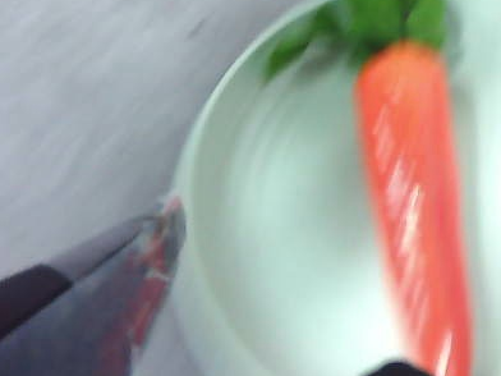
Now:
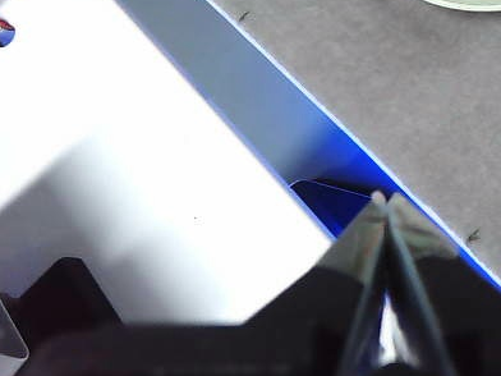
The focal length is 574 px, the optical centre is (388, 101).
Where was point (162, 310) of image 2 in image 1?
out of view
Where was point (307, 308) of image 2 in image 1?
on the gripper
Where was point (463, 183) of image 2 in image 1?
out of view
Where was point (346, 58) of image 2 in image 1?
out of view
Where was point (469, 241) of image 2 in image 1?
out of view
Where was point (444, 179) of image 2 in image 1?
out of view
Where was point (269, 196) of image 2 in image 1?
out of view
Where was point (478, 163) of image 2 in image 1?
out of view
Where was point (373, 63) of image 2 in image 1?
out of view
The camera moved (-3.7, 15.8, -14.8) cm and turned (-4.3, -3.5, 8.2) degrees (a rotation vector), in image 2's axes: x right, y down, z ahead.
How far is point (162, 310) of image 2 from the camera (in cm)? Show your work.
Same point in image 1: out of view, so can't triangulate
Depth by eye ≈ 35.7 cm
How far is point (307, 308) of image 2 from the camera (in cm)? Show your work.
Same point in image 1: it moves with the camera, so can't triangulate
Depth by eye ≈ 8.3 cm
